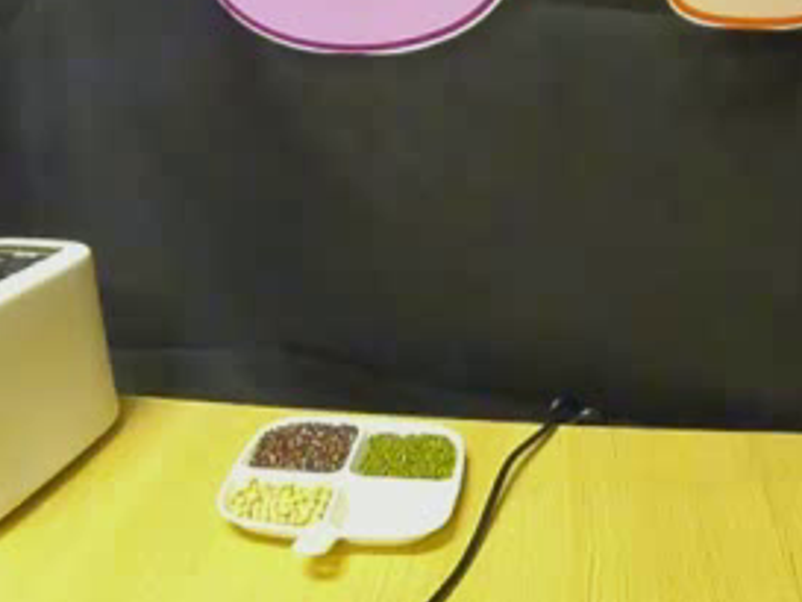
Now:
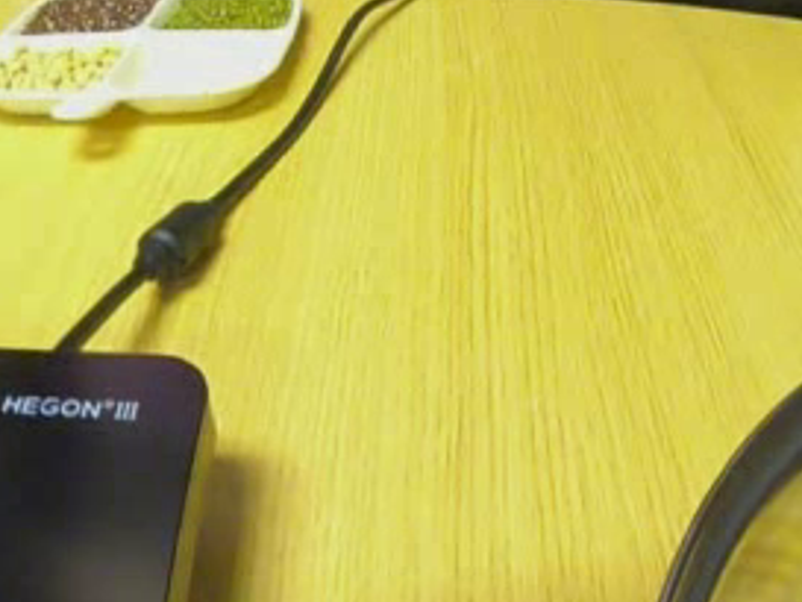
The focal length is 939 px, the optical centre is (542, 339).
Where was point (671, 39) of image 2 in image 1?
[748, 464]
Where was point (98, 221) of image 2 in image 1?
out of view
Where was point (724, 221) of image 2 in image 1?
out of view
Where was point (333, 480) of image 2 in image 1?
out of view
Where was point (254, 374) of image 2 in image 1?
out of view
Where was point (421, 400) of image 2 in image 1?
out of view
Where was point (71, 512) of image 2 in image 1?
out of view
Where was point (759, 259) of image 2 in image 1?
out of view
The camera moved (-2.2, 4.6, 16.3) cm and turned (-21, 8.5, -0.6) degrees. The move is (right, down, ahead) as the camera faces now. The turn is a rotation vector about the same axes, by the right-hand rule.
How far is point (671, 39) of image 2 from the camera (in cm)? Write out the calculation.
Same point in image 1: (748, 464)
Lens distortion: too large to triangulate
Depth by eye ≈ 48.6 cm
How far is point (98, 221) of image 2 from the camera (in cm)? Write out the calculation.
Same point in image 1: out of view, so can't triangulate
Depth by eye ≈ 31.9 cm
